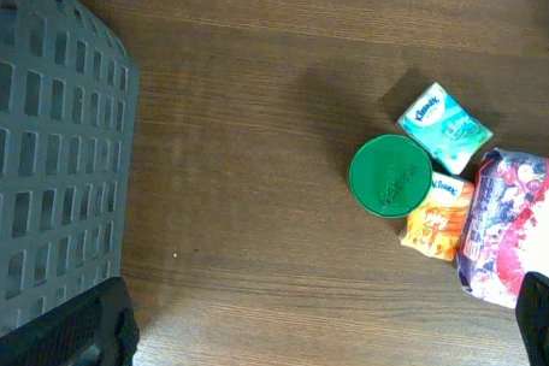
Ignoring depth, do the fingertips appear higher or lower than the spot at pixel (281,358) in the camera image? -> higher
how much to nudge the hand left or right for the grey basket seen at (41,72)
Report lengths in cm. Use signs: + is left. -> +17.8
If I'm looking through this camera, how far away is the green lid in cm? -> 31.0
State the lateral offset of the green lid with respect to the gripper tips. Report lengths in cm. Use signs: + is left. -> -5.1
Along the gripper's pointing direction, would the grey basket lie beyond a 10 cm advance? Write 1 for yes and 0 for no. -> 1
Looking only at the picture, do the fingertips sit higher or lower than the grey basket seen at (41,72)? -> lower
